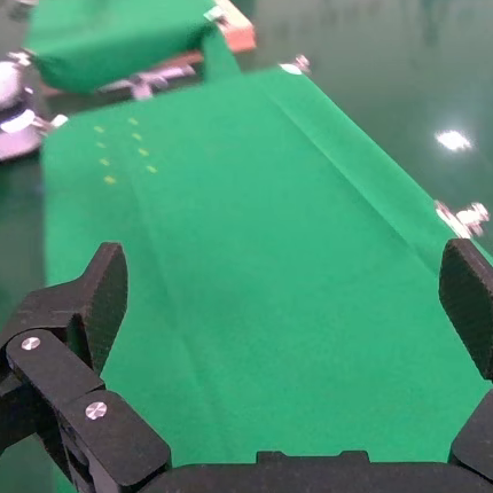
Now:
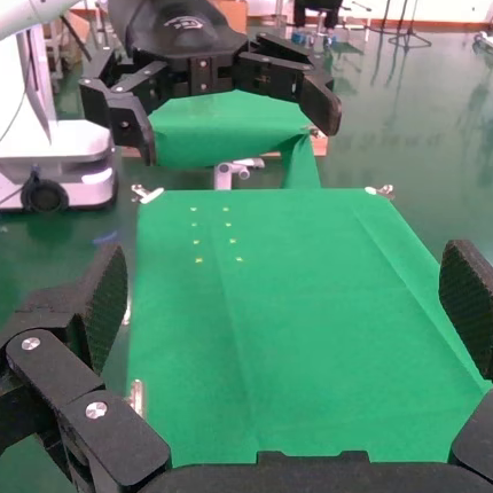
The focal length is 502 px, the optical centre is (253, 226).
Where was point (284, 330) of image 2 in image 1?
[205, 232]
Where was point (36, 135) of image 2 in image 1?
out of view
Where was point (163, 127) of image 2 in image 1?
[59, 51]
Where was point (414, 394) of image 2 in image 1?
[341, 266]
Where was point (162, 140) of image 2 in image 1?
[60, 65]
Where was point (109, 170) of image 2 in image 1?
[29, 112]
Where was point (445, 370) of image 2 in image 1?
[371, 235]
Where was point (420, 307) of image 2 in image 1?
[343, 177]
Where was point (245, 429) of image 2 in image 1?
[171, 339]
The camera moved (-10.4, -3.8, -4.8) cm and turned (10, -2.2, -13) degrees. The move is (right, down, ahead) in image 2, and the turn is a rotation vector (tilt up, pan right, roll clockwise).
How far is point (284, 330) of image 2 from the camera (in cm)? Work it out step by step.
Match in image 1: (205, 232)
Lens distortion: small
Without the rotation = (205, 232) rotated by (-10, 2.2, 13) degrees = (214, 311)
Shift in x = 214 - 284 = -70 px
Pixels from centre = 214 - 253 = -39 px
Depth = (focal length · move right - pixels from centre · move ahead) / shift = (502 · (-10.4) - (-39) · (-4.8)) / (-70) = (-5220.8 - 187.2) / (-70) = -5408 / (-70) = 77.3 cm
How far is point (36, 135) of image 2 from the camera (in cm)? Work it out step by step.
Match in image 1: out of view, so can't triangulate
Depth ≈ 186.2 cm
